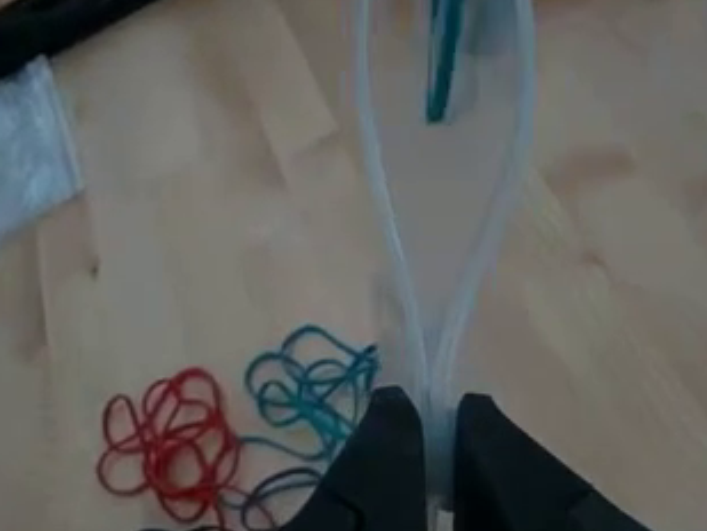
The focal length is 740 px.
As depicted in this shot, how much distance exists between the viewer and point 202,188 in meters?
0.475

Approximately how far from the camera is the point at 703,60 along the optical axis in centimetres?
40.7

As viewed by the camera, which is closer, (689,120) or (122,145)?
(689,120)

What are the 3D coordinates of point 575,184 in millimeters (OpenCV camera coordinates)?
(116, -42, 390)

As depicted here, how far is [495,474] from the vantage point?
7.5cm

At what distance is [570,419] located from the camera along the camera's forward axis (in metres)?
0.325

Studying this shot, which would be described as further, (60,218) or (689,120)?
(60,218)

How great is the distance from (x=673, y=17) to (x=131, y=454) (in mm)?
386

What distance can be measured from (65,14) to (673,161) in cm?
47.0

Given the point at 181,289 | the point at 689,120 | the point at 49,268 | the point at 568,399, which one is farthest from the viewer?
the point at 49,268

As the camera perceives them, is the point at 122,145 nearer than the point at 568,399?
No

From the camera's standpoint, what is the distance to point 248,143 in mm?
484

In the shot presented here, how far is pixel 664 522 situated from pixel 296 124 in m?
0.313

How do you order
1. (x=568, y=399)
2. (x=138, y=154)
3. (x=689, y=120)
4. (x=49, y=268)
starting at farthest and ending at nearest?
(x=138, y=154)
(x=49, y=268)
(x=689, y=120)
(x=568, y=399)

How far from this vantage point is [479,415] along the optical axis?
92 millimetres

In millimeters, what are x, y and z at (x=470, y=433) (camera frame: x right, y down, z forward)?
(14, 20, 85)

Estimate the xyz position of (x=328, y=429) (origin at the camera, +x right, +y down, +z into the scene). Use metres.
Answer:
(-0.012, 0.080, 0.358)

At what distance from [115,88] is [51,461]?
0.288 m

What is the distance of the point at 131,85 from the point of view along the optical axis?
21.86 inches

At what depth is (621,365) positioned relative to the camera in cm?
33.1

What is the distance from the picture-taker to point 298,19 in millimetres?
535

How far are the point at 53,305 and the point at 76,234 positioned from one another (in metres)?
0.053

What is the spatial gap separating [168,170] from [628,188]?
28.7 centimetres
